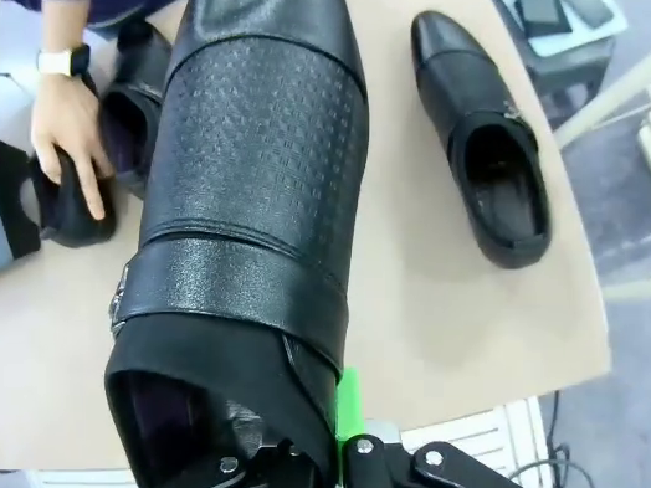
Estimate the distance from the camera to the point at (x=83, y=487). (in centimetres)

73.0 centimeters

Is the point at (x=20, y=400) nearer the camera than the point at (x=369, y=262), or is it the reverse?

The point at (x=369, y=262)

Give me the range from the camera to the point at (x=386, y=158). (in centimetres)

45.3 centimeters

